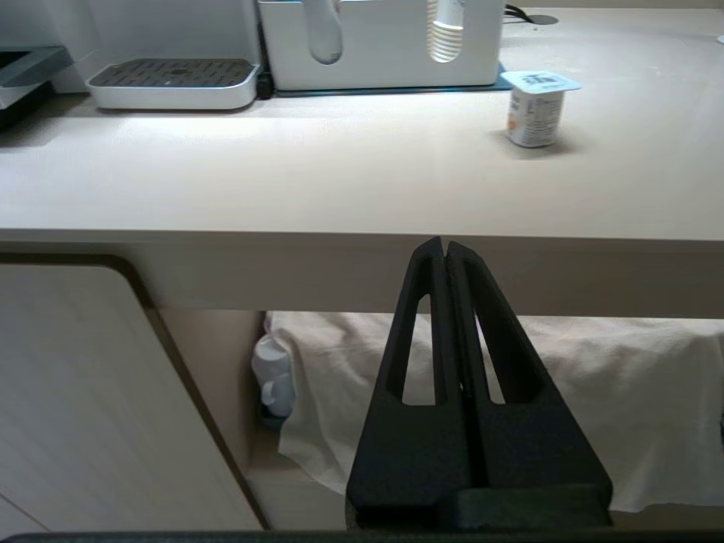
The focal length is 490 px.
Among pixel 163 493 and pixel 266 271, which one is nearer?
pixel 266 271

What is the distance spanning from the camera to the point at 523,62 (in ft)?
2.219

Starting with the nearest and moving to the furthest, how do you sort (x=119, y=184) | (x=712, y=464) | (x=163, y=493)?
(x=119, y=184)
(x=712, y=464)
(x=163, y=493)

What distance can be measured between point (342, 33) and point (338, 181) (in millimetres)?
217

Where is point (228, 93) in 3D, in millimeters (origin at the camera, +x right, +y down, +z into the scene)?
(-150, -202, 579)

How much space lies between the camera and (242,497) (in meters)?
0.779

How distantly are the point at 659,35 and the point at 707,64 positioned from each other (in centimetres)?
12.5

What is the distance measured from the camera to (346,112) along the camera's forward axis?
0.577 meters

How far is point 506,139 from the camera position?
51.4 cm

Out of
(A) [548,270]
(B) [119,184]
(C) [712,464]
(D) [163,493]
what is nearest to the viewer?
(A) [548,270]

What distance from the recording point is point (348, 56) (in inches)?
23.27

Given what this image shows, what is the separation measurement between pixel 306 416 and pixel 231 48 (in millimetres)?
524

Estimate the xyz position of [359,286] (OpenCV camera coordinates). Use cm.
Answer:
(-0.2, 1.3, 44.8)

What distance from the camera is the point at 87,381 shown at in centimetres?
58.2

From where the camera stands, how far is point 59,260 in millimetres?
458

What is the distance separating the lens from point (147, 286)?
479mm

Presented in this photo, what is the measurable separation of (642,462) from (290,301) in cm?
59.1

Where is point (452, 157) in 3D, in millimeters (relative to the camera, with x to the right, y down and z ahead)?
(91, -114, 492)

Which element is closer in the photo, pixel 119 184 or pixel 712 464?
pixel 119 184

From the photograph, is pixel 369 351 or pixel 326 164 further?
pixel 369 351

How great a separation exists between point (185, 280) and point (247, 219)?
0.091m

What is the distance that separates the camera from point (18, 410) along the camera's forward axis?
639 mm

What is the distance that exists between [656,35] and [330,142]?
0.590m
